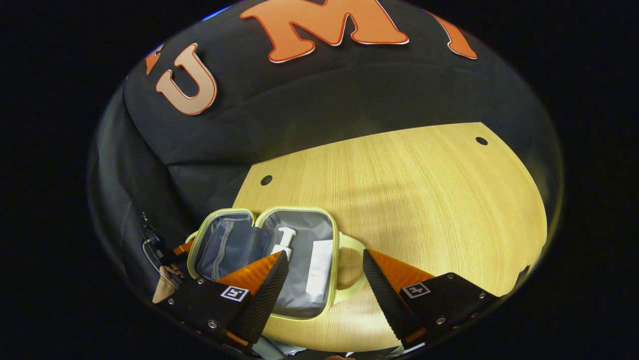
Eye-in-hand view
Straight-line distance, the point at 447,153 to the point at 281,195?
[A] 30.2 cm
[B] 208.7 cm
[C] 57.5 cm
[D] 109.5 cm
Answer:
C
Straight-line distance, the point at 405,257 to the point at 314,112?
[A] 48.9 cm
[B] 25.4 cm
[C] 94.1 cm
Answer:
A
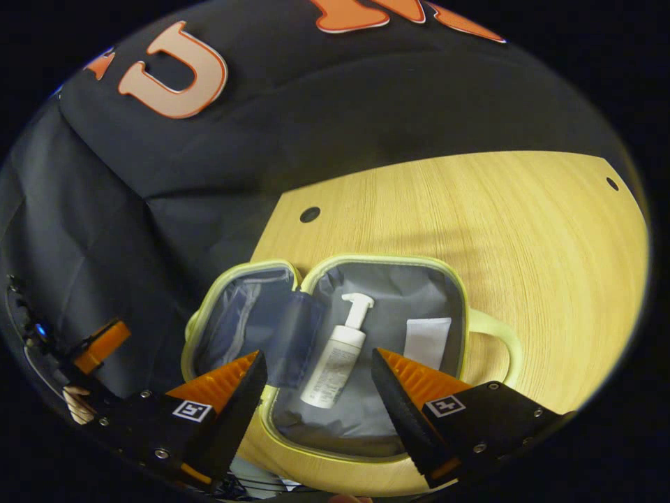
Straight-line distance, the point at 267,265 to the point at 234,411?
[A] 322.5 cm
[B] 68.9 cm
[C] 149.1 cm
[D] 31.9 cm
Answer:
D
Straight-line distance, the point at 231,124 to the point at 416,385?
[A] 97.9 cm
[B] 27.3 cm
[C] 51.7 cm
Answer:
C
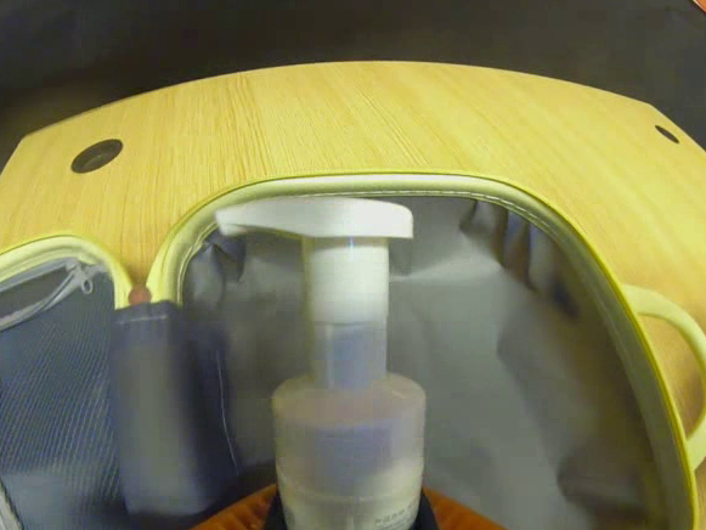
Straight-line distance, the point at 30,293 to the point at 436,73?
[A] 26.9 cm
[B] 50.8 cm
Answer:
B
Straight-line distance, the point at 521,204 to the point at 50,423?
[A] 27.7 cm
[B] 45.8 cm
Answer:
A
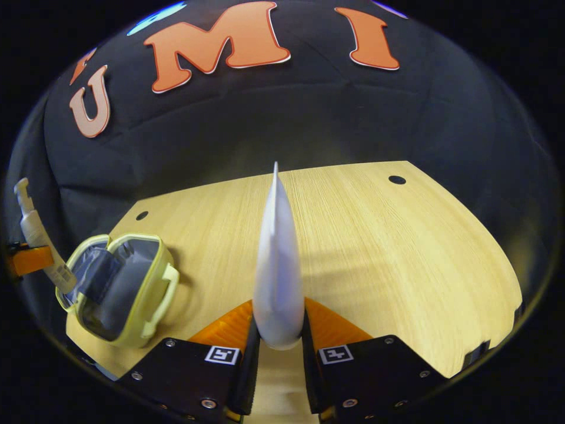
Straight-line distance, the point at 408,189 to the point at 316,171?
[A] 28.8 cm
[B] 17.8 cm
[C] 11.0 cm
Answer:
A
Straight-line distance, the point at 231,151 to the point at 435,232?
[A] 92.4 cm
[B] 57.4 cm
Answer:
B
